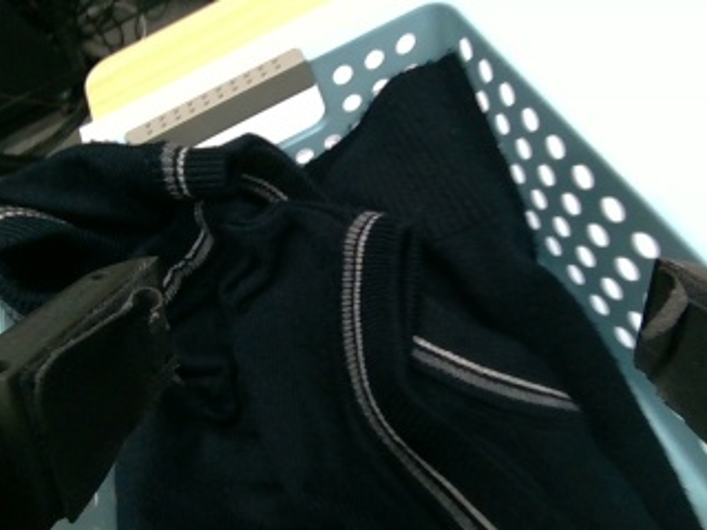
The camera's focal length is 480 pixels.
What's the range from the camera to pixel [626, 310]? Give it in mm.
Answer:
167mm
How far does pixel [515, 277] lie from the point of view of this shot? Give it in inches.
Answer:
6.8in
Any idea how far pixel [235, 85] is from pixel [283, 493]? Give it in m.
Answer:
0.155m
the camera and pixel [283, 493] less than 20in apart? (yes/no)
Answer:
Yes
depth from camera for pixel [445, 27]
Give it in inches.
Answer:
7.7in
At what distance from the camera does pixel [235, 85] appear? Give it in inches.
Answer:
7.6in
